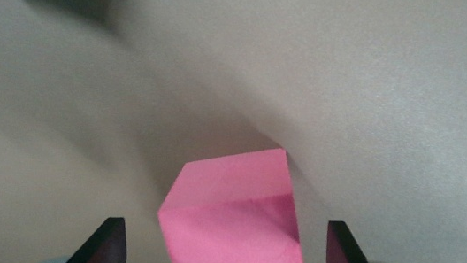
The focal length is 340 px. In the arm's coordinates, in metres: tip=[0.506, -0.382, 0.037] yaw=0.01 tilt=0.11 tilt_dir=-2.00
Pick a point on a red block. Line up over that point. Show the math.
Red block: at (238, 242)
Going straight down, the gripper lands at: (227, 238)
Offset right in the picture ≈ 0.007 m
Offset up in the picture ≈ 0.007 m
Picture right, in the arm's axes = (cos(yaw), sin(yaw)) = (cos(0.01), sin(0.01)) = (1.000, 0.010)
Picture up, in the arm's axes = (-sin(yaw), cos(yaw)) = (-0.010, 1.000)
Move = offset right × picture right + offset up × picture up = 0.007 × (1.000, 0.010) + 0.007 × (-0.010, 1.000) = (0.007, 0.007) m
Target = tip + move = (0.506, -0.382) + (0.007, 0.007) = (0.513, -0.375) m
Distance to move = √(0.007² + 0.007²) = 0.010 m
Already lined up (within 0.02 m)? 0.010 < 0.02, so yes
